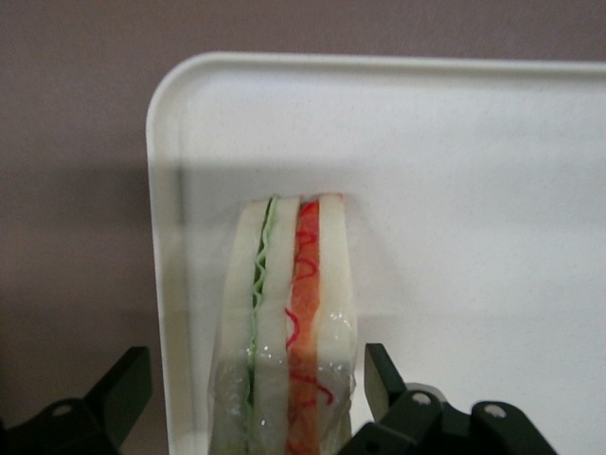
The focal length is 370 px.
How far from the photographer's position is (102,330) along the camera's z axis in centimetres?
20.5

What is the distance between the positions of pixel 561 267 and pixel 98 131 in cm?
23.8

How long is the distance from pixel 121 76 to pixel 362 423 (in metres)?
0.220

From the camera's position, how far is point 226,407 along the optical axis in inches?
4.75

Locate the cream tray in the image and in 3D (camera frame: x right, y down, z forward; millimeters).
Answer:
[454, 190], at (71, -20, 175)

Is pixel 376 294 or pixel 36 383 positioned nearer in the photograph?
pixel 376 294

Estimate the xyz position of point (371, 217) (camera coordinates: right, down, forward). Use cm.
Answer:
(3.2, -0.7, 18.0)

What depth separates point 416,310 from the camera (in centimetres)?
19.0

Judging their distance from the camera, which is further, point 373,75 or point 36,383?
point 36,383

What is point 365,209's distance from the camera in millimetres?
179

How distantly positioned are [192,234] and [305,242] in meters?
0.068

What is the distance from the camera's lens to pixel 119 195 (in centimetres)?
18.6

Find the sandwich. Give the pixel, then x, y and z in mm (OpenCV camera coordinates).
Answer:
[285,285], at (-7, 19, 134)

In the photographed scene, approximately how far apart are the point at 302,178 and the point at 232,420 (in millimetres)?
107

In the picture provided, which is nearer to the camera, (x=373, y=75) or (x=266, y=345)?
(x=266, y=345)

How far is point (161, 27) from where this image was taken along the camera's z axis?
0.547ft

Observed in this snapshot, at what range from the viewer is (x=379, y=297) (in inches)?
7.45

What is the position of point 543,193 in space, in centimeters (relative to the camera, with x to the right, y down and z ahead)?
(11.2, -1.8, 17.3)

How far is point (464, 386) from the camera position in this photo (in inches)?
7.80
